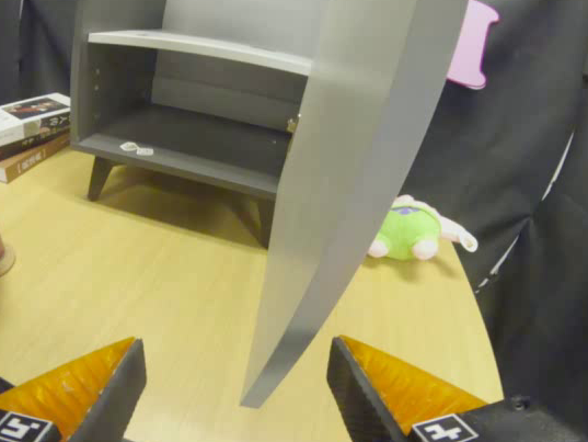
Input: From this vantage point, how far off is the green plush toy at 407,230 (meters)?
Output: 0.569
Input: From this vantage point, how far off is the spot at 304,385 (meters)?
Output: 0.358
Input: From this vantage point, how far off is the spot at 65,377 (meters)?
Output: 0.093
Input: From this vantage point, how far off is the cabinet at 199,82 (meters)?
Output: 0.616
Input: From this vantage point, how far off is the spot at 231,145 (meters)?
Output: 0.562
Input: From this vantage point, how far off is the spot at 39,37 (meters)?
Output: 0.647
